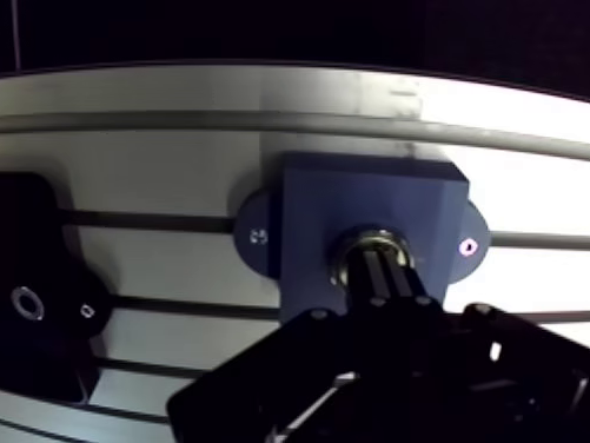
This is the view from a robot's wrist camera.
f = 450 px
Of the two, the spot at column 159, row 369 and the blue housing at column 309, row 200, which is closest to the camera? the blue housing at column 309, row 200
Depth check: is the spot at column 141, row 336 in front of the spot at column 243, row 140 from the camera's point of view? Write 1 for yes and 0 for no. 0
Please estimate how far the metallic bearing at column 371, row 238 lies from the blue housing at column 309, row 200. 29 millimeters
